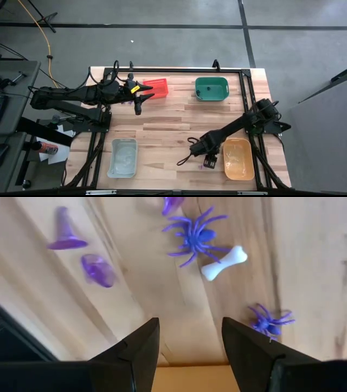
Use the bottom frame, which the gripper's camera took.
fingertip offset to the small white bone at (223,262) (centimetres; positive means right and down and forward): 1.5, -3.8, 0.1
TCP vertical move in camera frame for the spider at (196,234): up
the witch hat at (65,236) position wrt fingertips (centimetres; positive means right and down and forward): -7.8, -5.2, 1.5
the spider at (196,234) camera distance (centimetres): 9.1
